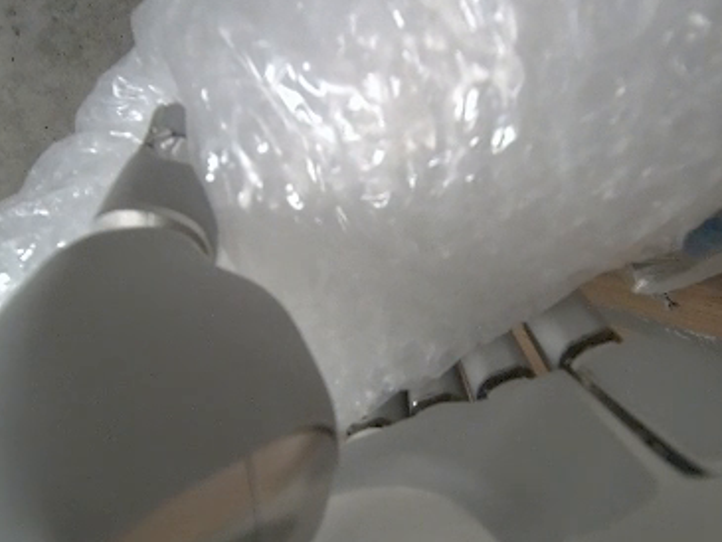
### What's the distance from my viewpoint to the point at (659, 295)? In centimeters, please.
29.4 cm, roughly.

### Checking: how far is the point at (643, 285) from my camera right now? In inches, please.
10.5 in from the camera.

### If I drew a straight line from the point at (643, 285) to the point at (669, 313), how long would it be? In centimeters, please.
Straight line: 4.8 cm.

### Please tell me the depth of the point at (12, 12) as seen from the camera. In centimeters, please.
Around 71.9 cm.

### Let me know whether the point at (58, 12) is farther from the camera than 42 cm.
Yes

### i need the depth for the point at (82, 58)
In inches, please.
Approximately 29.7 in.

